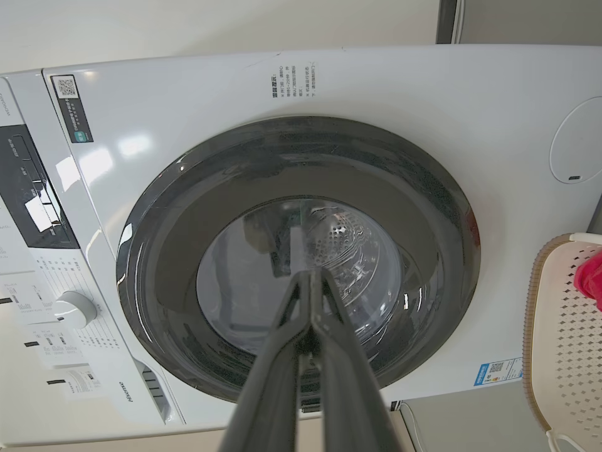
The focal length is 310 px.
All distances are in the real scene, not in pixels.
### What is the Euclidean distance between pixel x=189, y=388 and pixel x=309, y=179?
43.0 cm.

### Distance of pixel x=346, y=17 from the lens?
62.1 cm.

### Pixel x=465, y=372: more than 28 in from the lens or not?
No.

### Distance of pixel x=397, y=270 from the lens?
42.8 cm.

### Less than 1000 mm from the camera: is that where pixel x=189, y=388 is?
Yes.

